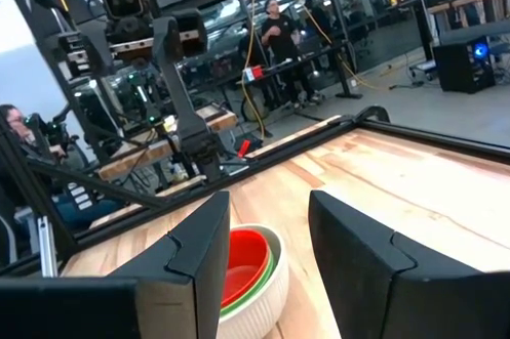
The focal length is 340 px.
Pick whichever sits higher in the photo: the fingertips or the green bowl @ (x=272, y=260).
the fingertips
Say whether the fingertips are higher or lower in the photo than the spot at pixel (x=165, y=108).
lower
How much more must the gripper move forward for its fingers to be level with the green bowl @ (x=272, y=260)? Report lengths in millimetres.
approx. 180 millimetres
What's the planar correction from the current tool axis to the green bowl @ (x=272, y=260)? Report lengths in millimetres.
17 millimetres right; 161 millimetres down
